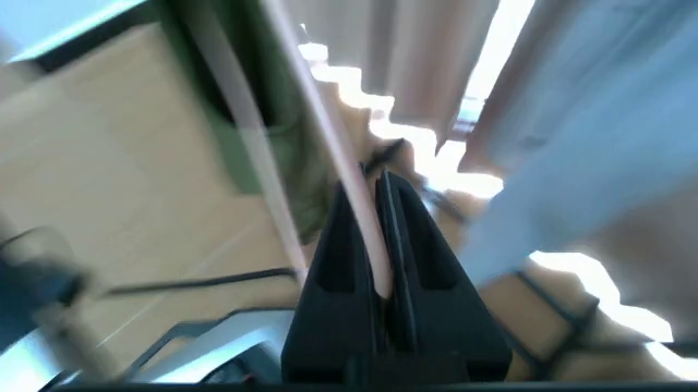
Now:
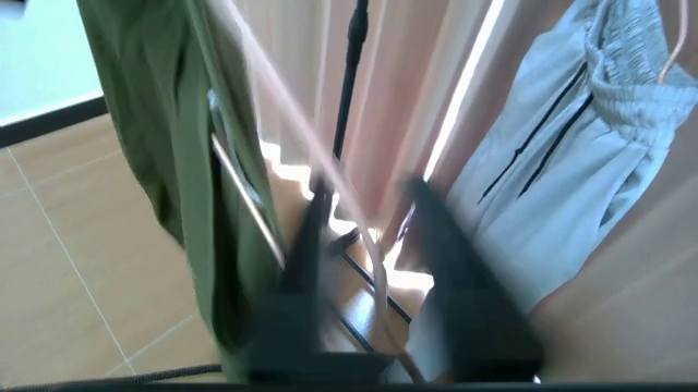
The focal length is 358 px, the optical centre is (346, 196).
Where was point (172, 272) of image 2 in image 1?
[227, 186]
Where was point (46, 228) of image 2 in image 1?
[108, 149]
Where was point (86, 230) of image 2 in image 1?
[143, 149]
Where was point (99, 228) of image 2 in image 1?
[154, 146]
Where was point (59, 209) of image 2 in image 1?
[116, 131]
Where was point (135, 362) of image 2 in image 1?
[210, 265]
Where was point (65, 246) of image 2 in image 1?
[129, 166]
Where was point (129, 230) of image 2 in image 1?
[181, 147]
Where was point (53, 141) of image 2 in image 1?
[96, 61]
